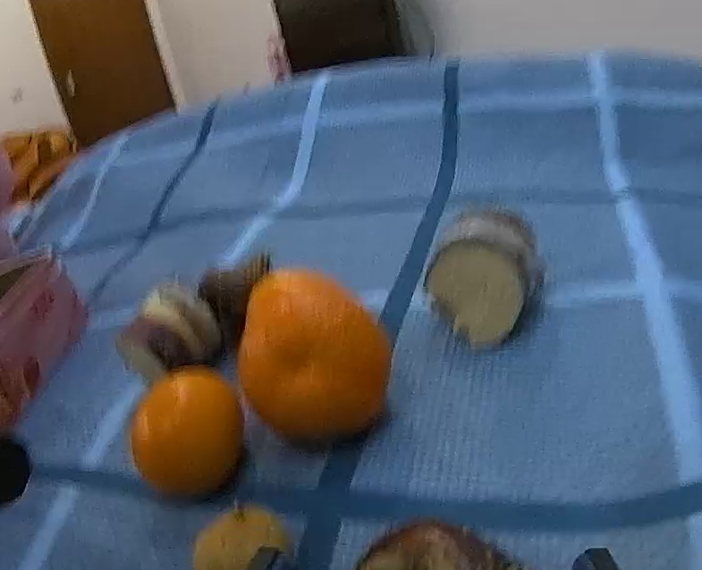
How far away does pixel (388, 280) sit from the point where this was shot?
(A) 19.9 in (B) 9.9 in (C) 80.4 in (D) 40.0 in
(B) 9.9 in
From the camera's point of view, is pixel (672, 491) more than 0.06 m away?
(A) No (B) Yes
(B) Yes
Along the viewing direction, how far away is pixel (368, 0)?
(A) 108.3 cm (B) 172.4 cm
(B) 172.4 cm
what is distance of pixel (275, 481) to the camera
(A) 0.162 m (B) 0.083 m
(A) 0.162 m
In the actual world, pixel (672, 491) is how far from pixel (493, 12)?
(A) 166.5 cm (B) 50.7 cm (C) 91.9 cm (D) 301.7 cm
(A) 166.5 cm
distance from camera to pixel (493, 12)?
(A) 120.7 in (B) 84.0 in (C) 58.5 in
(C) 58.5 in
